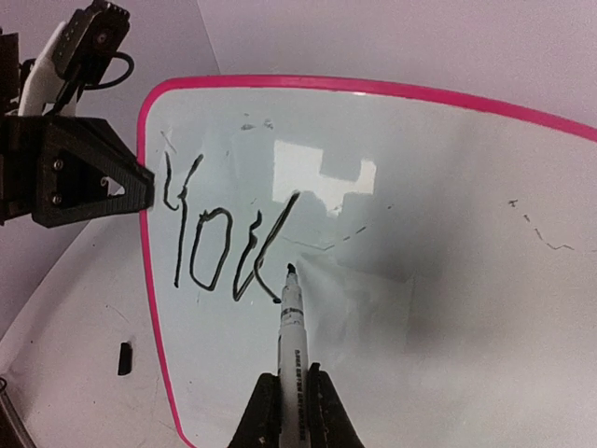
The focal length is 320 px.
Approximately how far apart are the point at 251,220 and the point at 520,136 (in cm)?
12.7

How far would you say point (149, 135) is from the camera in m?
0.161

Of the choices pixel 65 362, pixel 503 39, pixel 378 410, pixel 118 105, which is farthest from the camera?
pixel 118 105

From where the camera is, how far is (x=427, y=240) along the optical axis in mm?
129

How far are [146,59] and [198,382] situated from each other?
0.573 metres

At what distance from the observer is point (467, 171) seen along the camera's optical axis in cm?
11.6

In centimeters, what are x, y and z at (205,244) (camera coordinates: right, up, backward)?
(-4.6, -1.0, -16.8)

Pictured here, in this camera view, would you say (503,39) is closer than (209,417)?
No

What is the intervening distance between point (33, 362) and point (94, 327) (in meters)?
0.141

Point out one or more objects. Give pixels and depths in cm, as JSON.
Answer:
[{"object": "marker", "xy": [294, 327], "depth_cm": 10.3}, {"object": "black cap", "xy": [124, 357], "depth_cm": 33.7}, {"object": "whiteboard", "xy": [448, 281], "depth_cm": 13.0}]

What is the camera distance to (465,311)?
0.130m

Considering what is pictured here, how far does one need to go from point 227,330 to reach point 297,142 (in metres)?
0.114

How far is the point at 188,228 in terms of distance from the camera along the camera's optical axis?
16.9cm

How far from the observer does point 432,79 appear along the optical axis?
0.431 meters

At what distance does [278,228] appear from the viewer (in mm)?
152

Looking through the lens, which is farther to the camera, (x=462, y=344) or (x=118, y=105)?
(x=118, y=105)

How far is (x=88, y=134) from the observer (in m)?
0.153

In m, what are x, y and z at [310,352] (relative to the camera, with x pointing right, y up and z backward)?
(0.010, -0.068, -0.163)
